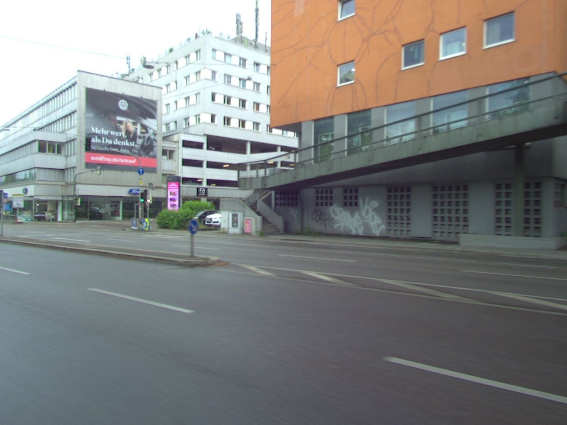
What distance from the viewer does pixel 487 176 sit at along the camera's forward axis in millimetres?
20470

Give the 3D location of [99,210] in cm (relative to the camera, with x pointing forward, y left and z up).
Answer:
(5876, 2604, 31)

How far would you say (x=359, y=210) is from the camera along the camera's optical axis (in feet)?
83.7

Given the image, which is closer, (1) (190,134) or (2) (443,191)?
(2) (443,191)

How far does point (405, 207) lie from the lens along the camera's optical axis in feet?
77.0

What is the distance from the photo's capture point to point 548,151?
18.7m

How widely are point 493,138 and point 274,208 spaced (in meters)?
16.0

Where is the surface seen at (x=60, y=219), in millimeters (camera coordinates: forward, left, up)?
(55755, 30159, -981)

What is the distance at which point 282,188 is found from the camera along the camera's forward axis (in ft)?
86.4

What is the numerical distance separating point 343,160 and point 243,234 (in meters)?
9.45

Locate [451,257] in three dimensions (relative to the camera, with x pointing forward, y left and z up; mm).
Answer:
(15544, -5882, -1535)

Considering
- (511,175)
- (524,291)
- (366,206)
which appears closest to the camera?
(524,291)

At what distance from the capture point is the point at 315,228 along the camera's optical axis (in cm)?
2790

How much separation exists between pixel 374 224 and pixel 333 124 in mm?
6851

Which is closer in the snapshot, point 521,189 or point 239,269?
point 239,269

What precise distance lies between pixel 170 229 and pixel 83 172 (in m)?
24.4

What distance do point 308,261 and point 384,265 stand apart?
218 cm

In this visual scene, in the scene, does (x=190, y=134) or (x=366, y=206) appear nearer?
(x=366, y=206)

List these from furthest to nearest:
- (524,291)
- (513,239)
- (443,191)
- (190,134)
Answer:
1. (190,134)
2. (443,191)
3. (513,239)
4. (524,291)

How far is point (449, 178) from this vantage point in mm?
21740

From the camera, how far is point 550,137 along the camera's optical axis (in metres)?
18.0

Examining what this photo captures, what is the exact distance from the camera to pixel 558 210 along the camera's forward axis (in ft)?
63.3

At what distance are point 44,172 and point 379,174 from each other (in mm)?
47310
